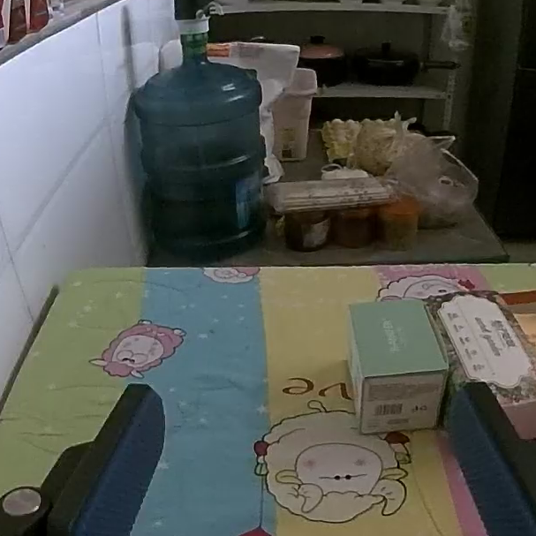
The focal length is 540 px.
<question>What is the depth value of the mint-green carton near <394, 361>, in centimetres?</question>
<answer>The mint-green carton near <394, 361> sits about 39 centimetres away.</answer>
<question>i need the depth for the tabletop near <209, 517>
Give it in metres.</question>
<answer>Estimated at 0.35 metres.</answer>
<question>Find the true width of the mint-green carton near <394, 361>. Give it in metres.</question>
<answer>The mint-green carton near <394, 361>: about 0.07 metres.</answer>
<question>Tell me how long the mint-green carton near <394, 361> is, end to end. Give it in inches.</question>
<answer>4 inches, roughly.</answer>
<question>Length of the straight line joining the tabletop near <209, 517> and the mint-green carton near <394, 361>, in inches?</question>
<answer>I'd say 7 inches.</answer>
